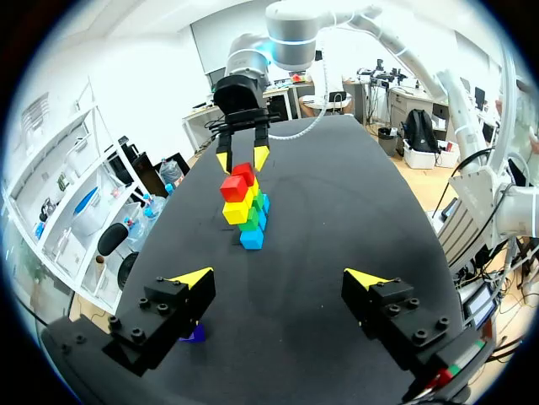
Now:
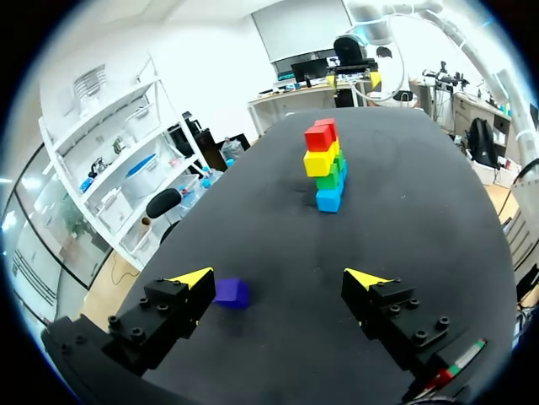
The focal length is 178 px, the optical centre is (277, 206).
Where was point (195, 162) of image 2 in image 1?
[136, 189]
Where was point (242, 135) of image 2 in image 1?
[178, 154]
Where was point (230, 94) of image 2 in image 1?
[164, 111]
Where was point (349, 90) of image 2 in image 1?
[282, 97]
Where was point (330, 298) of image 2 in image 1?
[265, 325]
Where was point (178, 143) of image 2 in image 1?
[118, 171]
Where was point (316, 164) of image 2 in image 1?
[234, 215]
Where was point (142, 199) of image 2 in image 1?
[92, 237]
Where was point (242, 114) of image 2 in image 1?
[177, 131]
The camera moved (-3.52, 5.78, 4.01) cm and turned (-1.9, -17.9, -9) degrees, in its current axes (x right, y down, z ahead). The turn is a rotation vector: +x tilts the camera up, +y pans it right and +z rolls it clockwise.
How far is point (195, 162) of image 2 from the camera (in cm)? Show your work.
Same point in image 1: (136, 189)
Lens distortion: too large to triangulate
Estimated depth: about 174.5 cm
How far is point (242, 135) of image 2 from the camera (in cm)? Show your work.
Same point in image 1: (178, 154)
Lens distortion: too large to triangulate
Estimated depth: about 212.3 cm
